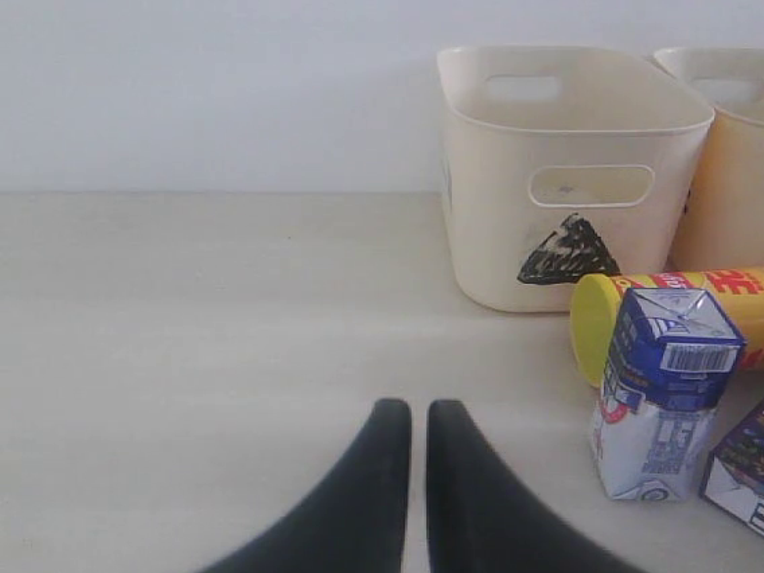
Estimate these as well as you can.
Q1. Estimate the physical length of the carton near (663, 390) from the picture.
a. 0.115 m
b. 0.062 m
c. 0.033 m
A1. a. 0.115 m

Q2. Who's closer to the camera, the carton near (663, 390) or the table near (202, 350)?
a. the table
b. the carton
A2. b. the carton

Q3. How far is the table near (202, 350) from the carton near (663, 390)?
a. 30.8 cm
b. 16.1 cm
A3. a. 30.8 cm

